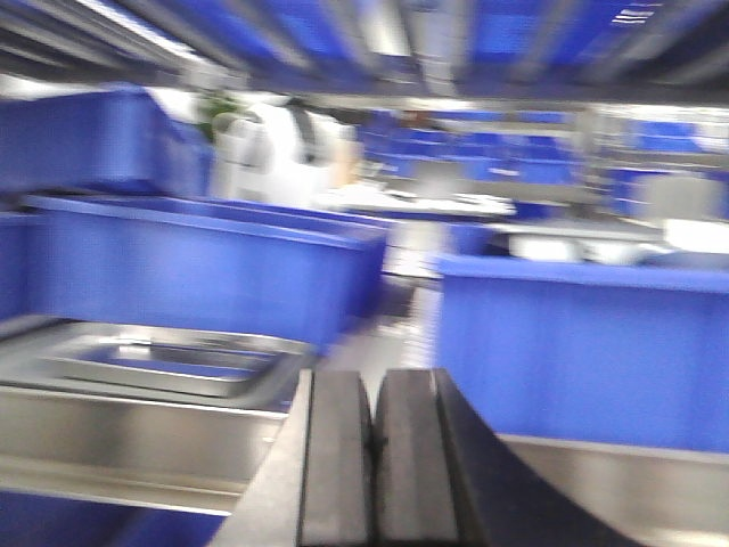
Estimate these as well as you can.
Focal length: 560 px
depth to the silver tray at (171,362) (millimetres): 701
depth to the spot at (138,89) (millimetres): 1007
depth to the spot at (66,78) (millimetres): 1372
depth to the spot at (264,348) (millimetres): 726
